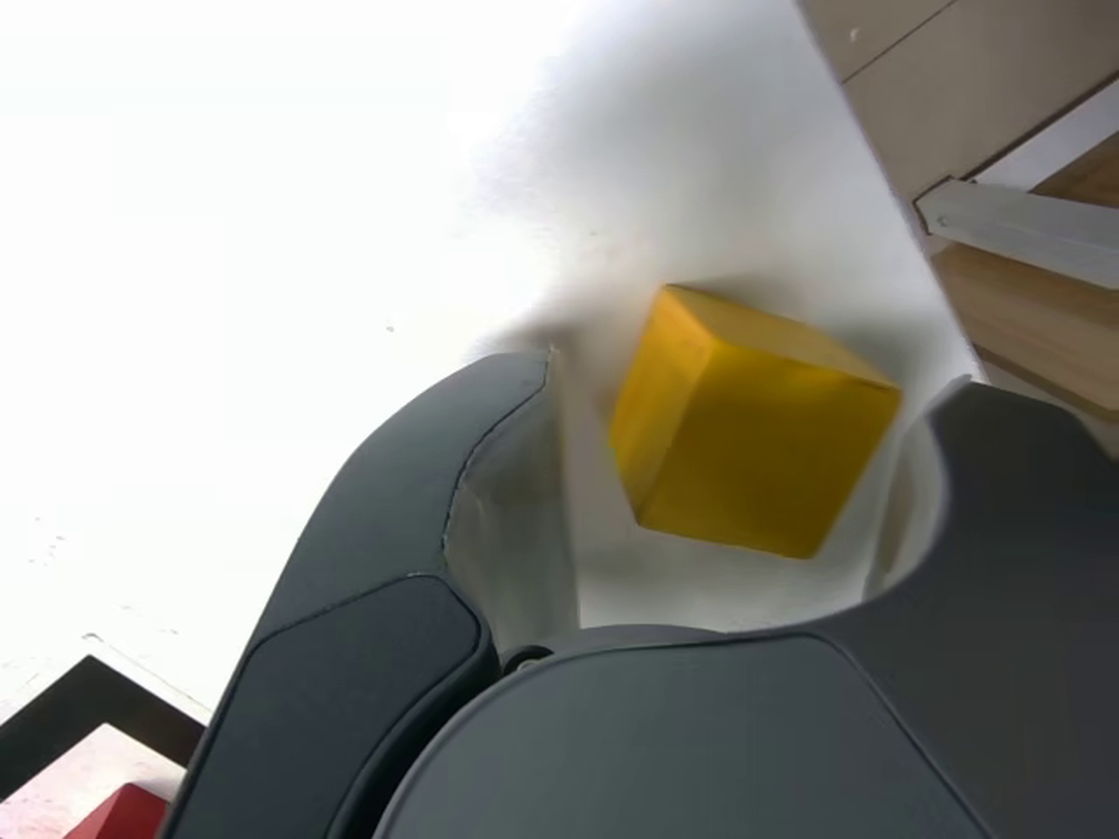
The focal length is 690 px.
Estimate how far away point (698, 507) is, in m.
0.133
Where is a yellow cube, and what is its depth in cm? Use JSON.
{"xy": [761, 429], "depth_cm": 12.7}
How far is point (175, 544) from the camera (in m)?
0.171
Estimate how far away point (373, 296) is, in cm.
15.0
